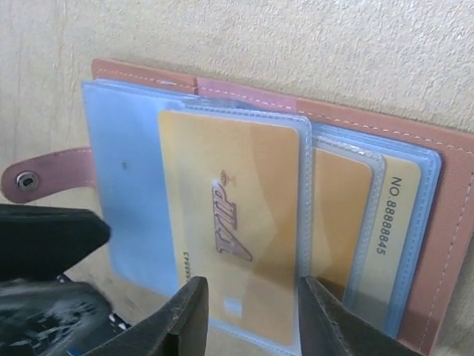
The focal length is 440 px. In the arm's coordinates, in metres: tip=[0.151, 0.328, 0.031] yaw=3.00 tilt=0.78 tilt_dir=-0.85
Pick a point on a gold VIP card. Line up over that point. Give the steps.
Gold VIP card: at (229, 157)
Going straight down, the gripper lands at: (271, 272)
Offset right in the picture ≈ -0.015 m
Offset up in the picture ≈ 0.040 m
Picture right, in the arm's axes = (cos(yaw), sin(yaw)) = (cos(3.00), sin(3.00)) = (-0.990, 0.141)
Picture up, in the arm's axes = (-sin(yaw), cos(yaw)) = (-0.141, -0.990)
Move = offset right · picture right + offset up · picture up = -0.015 · (-0.990, 0.141) + 0.040 · (-0.141, -0.990) = (0.009, -0.042) m
Target = tip + move = (0.151, 0.328) + (0.009, -0.042) = (0.160, 0.286) m
Distance to move = √(0.009² + (-0.042)²) = 0.043 m
Lined up already (within 0.02 m)? 0.043 ≥ 0.02, so no
